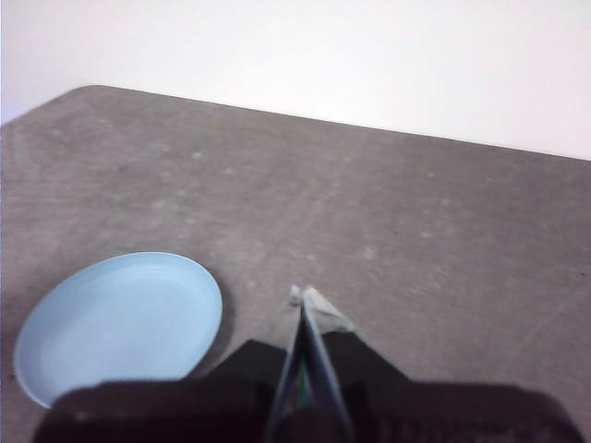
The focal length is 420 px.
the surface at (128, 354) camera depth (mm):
425
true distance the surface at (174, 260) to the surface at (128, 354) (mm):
119
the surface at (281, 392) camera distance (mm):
85
